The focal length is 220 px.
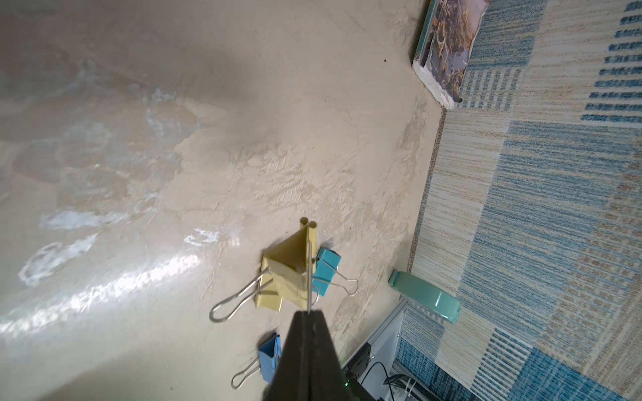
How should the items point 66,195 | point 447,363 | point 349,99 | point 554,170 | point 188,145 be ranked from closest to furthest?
point 66,195, point 188,145, point 349,99, point 554,170, point 447,363

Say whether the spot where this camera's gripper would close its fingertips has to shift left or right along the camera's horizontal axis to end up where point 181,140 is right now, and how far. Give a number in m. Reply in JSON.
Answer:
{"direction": "left", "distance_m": 0.081}

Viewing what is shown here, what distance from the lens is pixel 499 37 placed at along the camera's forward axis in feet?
1.367

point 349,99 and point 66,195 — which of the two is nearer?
point 66,195

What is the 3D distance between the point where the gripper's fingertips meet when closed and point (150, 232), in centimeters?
11.6

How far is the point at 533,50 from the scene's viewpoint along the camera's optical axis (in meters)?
0.390

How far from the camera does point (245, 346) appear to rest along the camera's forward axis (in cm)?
23.5

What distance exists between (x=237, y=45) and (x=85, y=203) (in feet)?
0.405

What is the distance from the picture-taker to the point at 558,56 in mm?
372

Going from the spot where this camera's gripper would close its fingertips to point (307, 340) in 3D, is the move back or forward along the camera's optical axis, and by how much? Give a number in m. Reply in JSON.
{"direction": "back", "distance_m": 0.019}

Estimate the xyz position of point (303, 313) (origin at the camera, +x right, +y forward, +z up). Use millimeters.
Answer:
(-3, 90, -45)

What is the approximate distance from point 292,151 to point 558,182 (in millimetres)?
485

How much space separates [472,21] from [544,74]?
0.153 metres

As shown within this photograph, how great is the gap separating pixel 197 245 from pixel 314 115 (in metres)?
0.144

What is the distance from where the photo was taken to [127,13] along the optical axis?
0.110m

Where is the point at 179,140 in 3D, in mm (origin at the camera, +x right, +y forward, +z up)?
(-82, 141, 32)

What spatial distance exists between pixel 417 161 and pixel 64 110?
446mm

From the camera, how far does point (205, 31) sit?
134 mm

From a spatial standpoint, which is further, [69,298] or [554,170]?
[554,170]

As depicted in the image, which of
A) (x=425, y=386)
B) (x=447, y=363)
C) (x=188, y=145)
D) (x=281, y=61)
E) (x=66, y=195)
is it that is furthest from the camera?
(x=425, y=386)

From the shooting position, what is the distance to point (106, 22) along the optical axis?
10.6 centimetres

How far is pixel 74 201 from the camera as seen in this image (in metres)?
0.115

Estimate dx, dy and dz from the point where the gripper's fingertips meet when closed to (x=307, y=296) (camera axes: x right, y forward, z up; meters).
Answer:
(-0.001, 0.030, -0.003)

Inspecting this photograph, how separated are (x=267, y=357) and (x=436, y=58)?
426mm

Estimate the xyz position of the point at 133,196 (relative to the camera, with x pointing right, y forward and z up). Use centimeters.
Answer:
(-10.4, 13.2, -0.1)

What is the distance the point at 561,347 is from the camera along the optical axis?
0.420 m

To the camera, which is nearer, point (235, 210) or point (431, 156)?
point (235, 210)
